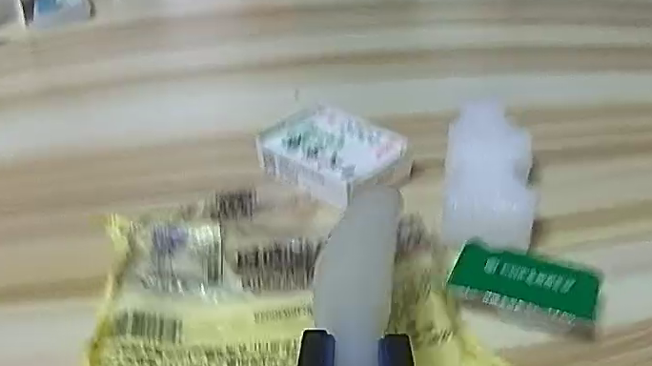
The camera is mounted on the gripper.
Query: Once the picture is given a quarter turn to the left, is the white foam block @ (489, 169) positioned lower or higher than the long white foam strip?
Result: higher
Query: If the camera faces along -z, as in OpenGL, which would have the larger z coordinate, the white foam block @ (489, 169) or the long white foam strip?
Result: the long white foam strip
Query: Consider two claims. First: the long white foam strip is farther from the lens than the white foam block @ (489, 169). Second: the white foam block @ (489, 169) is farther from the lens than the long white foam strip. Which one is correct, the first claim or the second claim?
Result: the second claim
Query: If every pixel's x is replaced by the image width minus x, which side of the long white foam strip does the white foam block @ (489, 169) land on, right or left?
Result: left
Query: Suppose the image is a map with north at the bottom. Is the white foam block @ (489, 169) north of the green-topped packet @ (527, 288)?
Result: no
